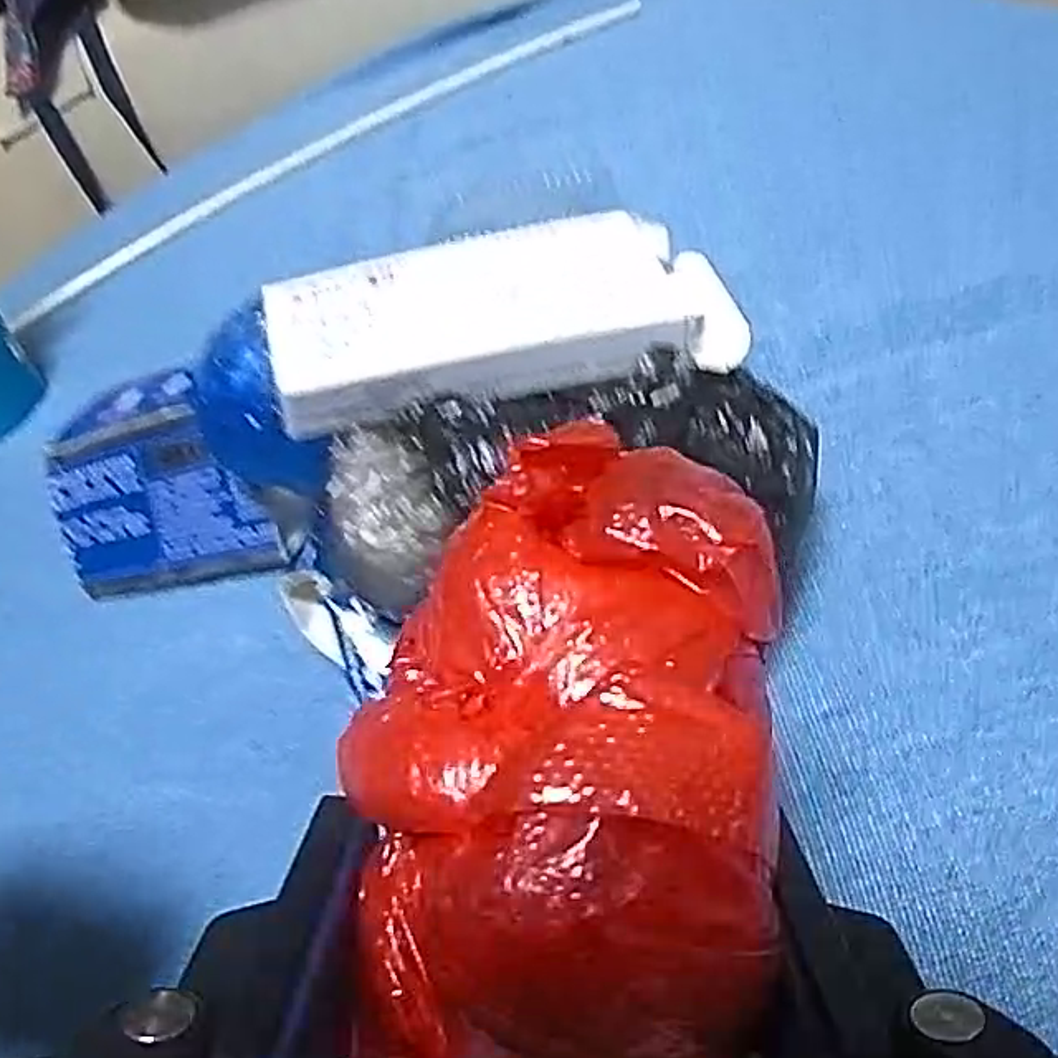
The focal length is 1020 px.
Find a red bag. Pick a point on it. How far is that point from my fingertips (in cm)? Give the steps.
Where the fingertips would meet: pixel (545, 832), depth ≈ 12.9 cm
Red bag: pixel (562, 772), depth ≈ 9.1 cm
Forward = object depth - fingertip depth = 9.1 - 12.9 = -3.8 cm
Right of the fingertips ≈ 0.1 cm
Down from the fingertips ≈ -1.7 cm
Straight-line distance = √(forward² + right² + down²) = √((-3.8)² + 0.1² + (-1.7)²) = 4.2 cm
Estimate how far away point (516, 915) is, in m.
0.09
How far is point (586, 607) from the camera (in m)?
0.10
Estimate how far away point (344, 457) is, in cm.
24.3
